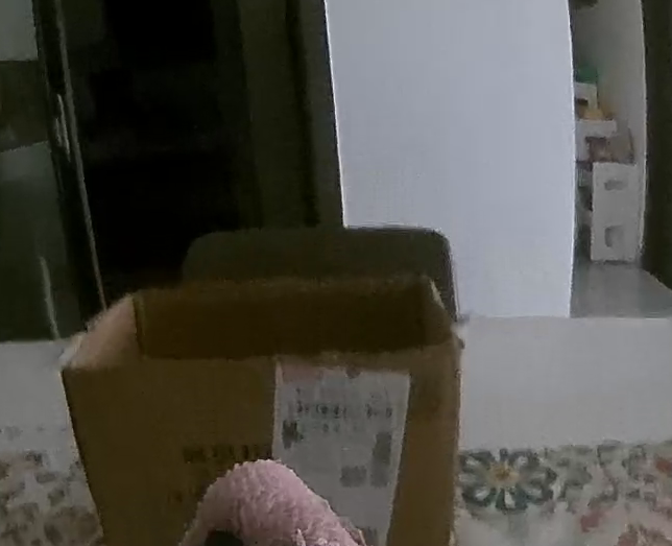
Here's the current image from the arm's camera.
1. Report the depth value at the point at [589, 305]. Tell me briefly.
The point at [589, 305] is at a depth of 2.98 meters.
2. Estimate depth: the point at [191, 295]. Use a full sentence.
Relative to the camera, the point at [191, 295] sits at a depth of 0.49 meters.
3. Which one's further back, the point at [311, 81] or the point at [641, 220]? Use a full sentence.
Comparing how far the point at [311, 81] and the point at [641, 220] are from the camera, the farther is the point at [641, 220].
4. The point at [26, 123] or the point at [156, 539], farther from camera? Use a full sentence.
Between the point at [156, 539] and the point at [26, 123], the one that lies farther from the camera is the point at [26, 123].
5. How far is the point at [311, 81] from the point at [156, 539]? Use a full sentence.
The distance of the point at [311, 81] from the point at [156, 539] is about 1.30 meters.
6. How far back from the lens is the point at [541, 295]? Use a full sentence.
In this image, the depth of the point at [541, 295] is roughly 1.65 meters.
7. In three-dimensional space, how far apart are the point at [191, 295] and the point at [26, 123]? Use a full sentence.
As the crow flies, the point at [191, 295] to the point at [26, 123] is 1.50 meters.
